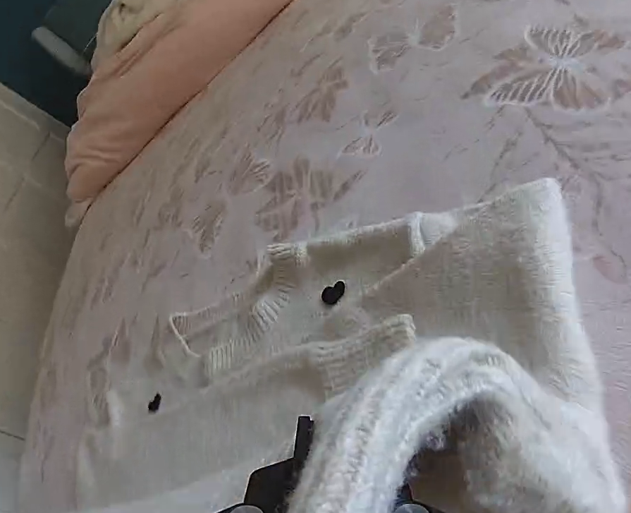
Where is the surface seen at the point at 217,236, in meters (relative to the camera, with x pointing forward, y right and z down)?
(0.491, -0.111, -0.024)

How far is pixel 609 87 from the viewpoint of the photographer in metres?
0.244

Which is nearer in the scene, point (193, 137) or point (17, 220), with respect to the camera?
point (193, 137)

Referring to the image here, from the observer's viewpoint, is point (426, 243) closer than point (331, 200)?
Yes

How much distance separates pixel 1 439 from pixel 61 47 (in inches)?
63.40

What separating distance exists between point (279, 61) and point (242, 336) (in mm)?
514

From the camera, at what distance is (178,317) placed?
43.9cm

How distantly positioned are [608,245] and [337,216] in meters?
0.216

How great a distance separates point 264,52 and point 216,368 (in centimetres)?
64.5

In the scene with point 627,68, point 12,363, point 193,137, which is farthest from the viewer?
point 12,363

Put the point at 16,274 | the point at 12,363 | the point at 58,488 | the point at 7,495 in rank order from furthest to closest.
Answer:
the point at 16,274
the point at 12,363
the point at 7,495
the point at 58,488

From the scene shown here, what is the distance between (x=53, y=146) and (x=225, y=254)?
200.7 centimetres

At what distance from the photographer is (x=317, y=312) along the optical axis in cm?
30.3

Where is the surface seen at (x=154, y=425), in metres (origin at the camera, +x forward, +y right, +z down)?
(0.367, -0.152, 0.153)

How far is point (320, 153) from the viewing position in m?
0.434

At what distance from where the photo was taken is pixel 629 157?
21.1 cm

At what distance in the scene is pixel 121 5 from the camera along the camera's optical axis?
130.1 centimetres

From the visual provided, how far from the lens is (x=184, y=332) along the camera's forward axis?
414 mm

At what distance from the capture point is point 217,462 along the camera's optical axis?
287mm

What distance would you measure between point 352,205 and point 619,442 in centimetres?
26.3

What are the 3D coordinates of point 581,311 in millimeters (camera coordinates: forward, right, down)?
(191, 134, 23)

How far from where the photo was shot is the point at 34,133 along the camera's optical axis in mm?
1846

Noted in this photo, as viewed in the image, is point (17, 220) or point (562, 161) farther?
point (17, 220)
